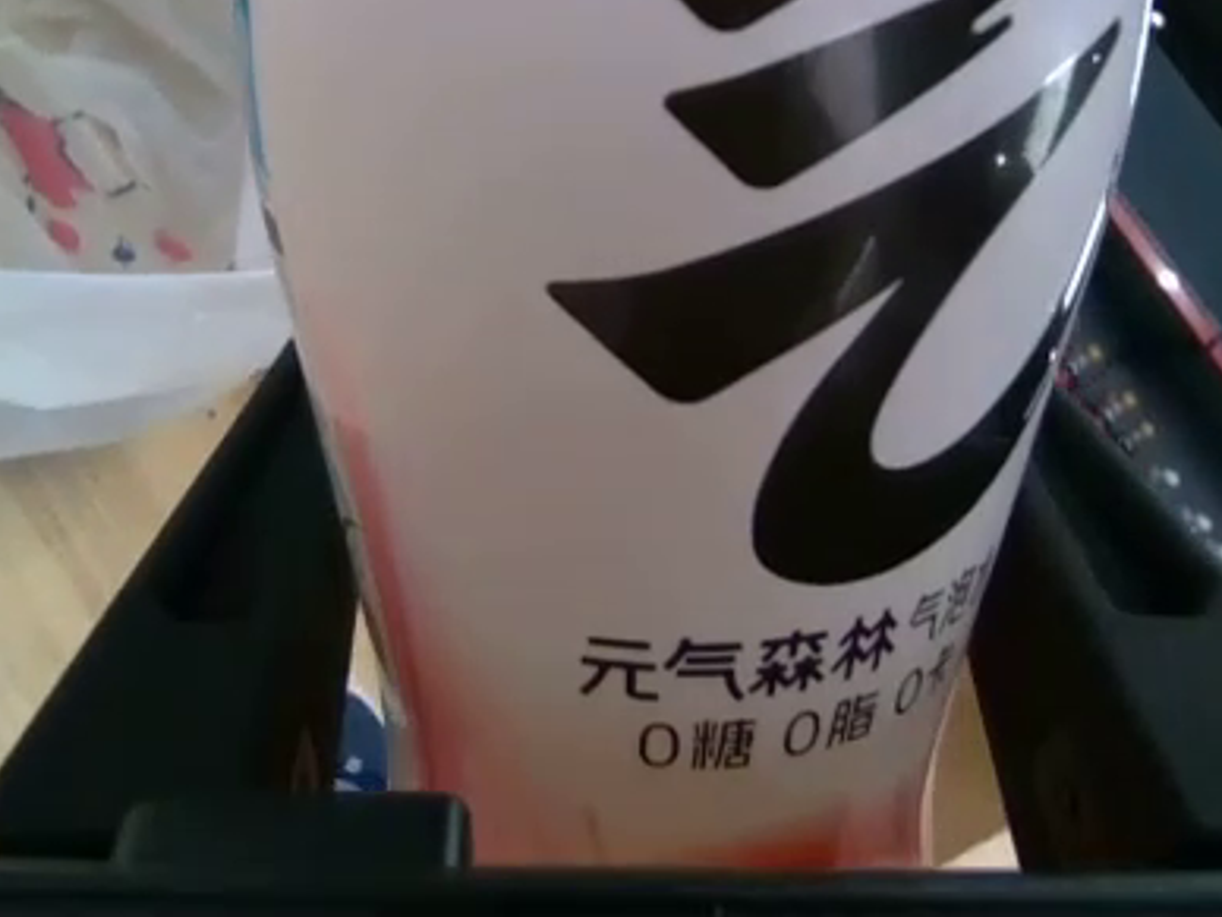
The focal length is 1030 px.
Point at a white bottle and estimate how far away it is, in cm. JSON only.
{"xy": [700, 256], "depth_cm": 5.8}
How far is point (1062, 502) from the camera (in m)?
0.09
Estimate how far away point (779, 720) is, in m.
0.07
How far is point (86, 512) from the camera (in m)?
0.27
